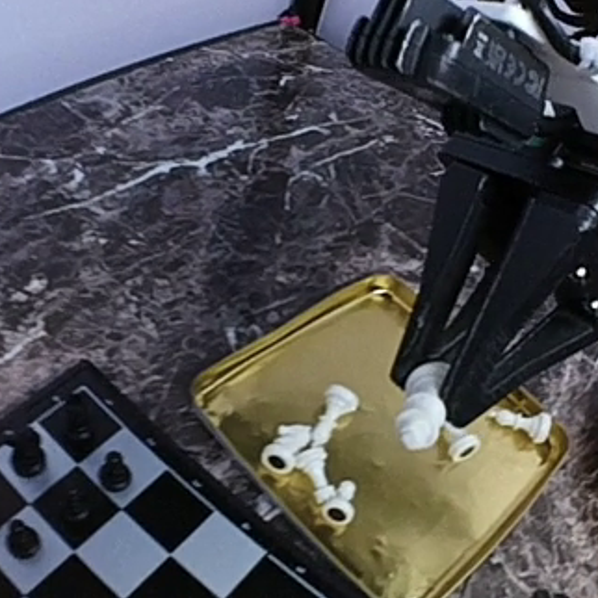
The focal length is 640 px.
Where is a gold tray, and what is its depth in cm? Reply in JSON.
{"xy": [431, 513], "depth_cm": 33.5}
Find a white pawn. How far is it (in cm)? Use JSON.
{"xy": [533, 428], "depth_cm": 38.4}
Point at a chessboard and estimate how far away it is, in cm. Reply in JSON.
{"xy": [26, 582], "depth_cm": 23.0}
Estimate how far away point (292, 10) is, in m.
0.749
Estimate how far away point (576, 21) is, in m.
0.224
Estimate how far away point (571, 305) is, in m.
0.216
